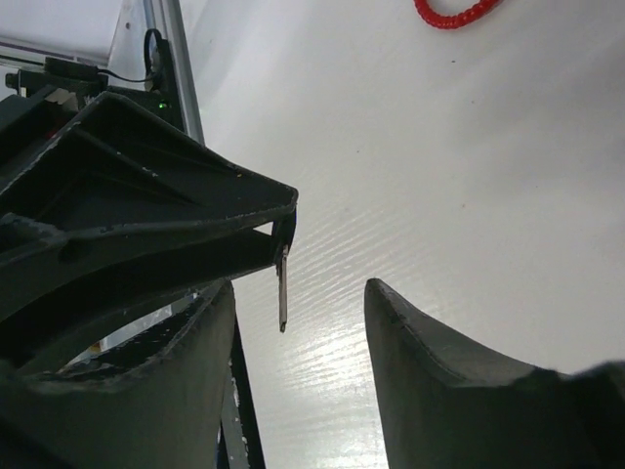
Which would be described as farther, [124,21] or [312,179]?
[124,21]

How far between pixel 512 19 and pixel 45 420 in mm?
195

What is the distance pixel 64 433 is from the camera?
4.7 cm

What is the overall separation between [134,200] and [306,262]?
6.05 inches

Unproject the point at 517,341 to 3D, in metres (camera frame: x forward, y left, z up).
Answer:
(0.168, -0.081, -0.042)

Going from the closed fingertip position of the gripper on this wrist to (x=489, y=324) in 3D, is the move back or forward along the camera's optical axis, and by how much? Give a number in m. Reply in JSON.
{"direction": "forward", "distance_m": 0.027}

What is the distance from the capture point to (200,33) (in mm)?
416

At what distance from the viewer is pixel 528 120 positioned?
0.164 m

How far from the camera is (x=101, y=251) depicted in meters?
0.121

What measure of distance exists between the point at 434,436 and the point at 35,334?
12.6 cm

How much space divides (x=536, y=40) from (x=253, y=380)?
29.3 cm

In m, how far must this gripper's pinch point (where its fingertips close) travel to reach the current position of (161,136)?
0.075

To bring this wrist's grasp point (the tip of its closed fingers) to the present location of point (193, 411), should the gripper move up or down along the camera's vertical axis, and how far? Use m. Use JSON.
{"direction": "down", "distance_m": 0.019}

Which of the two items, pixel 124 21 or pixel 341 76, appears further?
pixel 124 21

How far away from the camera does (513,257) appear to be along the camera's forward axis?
0.169 meters

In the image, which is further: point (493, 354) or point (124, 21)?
point (124, 21)

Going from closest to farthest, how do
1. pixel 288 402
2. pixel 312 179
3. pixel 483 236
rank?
pixel 483 236 < pixel 312 179 < pixel 288 402

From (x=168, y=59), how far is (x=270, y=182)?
37.7 centimetres

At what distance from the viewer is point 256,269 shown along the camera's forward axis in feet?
0.567

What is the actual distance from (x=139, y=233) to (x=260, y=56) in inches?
9.48

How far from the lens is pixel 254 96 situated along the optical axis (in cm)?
33.1

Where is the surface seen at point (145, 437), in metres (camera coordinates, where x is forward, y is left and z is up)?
(0.062, 0.025, -0.030)

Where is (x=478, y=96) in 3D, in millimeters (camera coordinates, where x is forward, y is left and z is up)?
(180, -70, 59)

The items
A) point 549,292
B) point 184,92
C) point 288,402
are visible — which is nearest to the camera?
point 549,292

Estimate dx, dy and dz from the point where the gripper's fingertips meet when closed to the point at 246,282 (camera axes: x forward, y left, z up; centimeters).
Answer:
(19.5, 4.9, -2.2)

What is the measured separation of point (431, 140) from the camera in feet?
0.655

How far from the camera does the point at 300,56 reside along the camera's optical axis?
0.283 m
